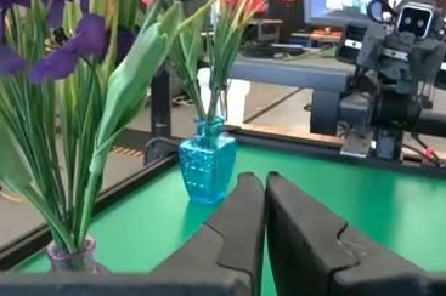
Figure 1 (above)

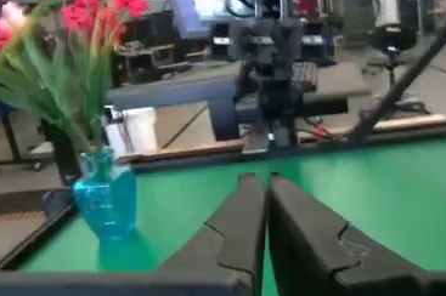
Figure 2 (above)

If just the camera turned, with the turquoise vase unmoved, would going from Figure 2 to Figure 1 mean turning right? no
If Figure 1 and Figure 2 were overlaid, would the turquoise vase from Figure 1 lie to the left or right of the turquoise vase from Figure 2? right
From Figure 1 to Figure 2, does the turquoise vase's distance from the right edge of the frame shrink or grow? grow
